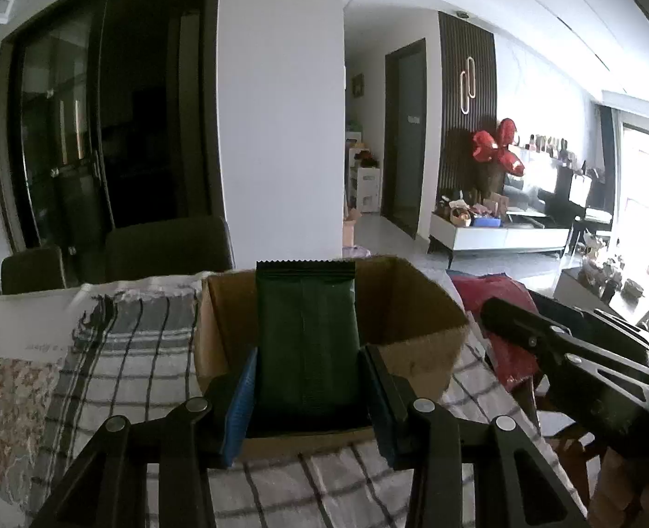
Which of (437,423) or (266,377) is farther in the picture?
(266,377)

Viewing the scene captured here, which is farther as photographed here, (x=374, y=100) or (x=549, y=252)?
(x=374, y=100)

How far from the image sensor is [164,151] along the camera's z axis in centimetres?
124.3

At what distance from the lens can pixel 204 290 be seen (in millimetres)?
260

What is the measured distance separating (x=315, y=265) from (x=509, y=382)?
121 mm

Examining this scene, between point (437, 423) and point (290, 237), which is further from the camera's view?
point (290, 237)

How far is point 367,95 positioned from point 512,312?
158.82 inches

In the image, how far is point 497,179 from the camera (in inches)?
85.23

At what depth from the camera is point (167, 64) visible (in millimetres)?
1039

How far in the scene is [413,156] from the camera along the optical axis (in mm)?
2696

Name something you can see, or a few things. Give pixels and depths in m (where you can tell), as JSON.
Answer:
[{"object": "checked tablecloth", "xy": [128, 359], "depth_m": 0.347}, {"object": "dark green snack packet", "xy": [306, 336], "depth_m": 0.120}, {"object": "open cardboard box", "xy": [415, 336]}]

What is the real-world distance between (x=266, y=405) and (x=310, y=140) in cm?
129.7

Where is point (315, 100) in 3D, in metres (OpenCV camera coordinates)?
(-0.033, -0.750, 1.154)

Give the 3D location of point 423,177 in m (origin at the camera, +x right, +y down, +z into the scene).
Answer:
(0.934, -0.821, 2.480)

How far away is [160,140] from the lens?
1212 mm

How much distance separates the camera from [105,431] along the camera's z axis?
0.053m

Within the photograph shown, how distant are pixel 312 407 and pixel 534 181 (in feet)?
11.289

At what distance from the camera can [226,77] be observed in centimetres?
100.9
